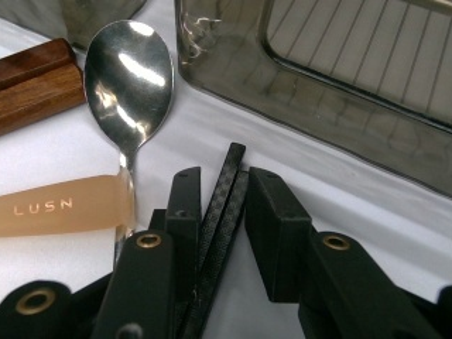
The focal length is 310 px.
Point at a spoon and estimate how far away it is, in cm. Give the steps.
Location: (127, 72)
Edges: (88, 103), (170, 103)
Apparent size = 170 - 88 = 82 px
True size ≈ 3.2 cm
Distance from the camera = focal length · true size / apparent size = 310 · 3.2 / 82 = 12.1 cm
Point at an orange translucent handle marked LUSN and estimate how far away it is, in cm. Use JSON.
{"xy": [86, 204], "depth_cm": 9.6}
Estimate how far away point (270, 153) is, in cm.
12.1
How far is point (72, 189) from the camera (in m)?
0.096
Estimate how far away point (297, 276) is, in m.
0.072
